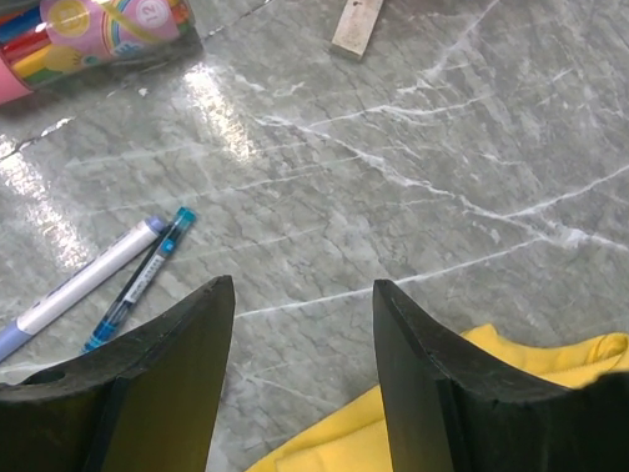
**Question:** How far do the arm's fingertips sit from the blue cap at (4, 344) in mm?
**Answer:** About 202 mm.

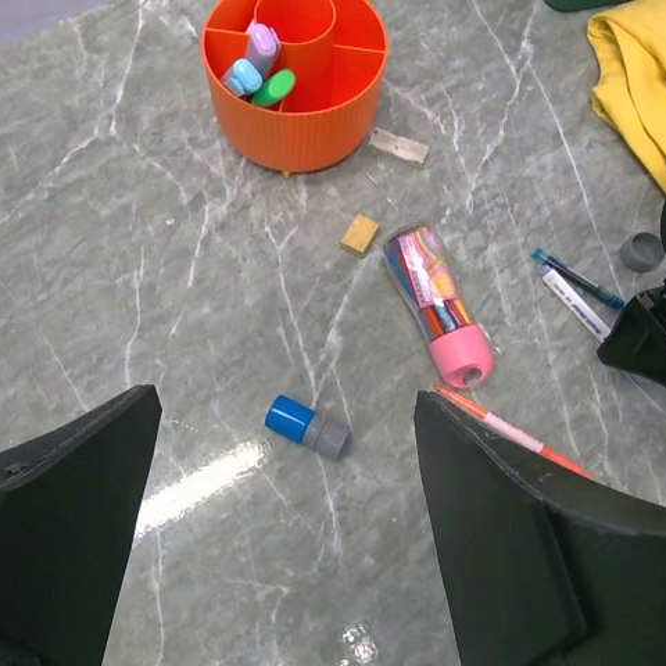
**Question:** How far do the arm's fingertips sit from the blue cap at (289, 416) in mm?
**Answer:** About 256 mm.

